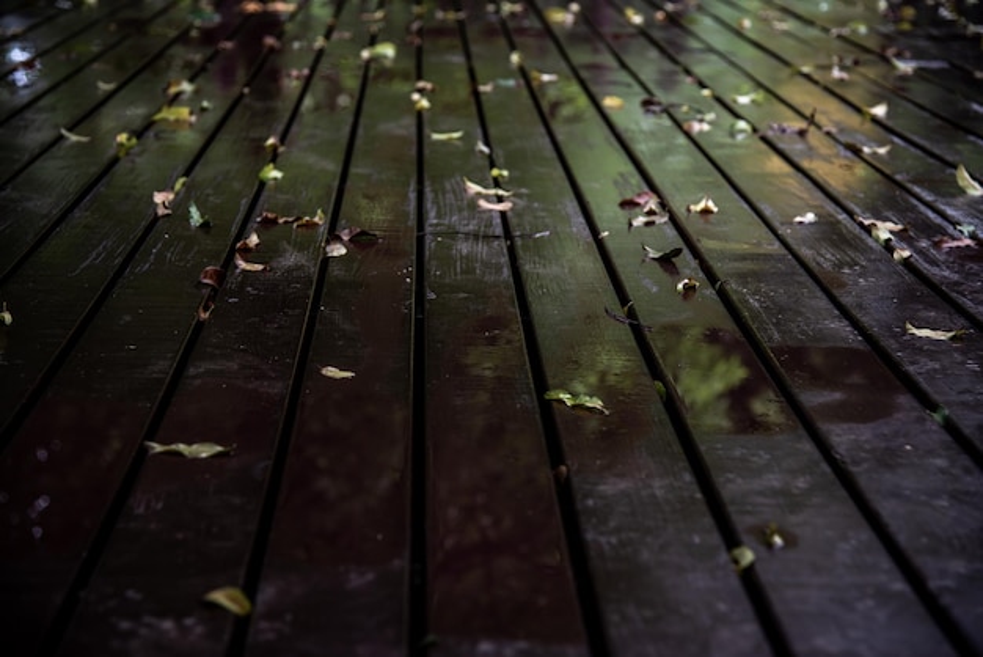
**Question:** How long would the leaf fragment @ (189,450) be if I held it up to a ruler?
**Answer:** Approx. 7.0 centimeters

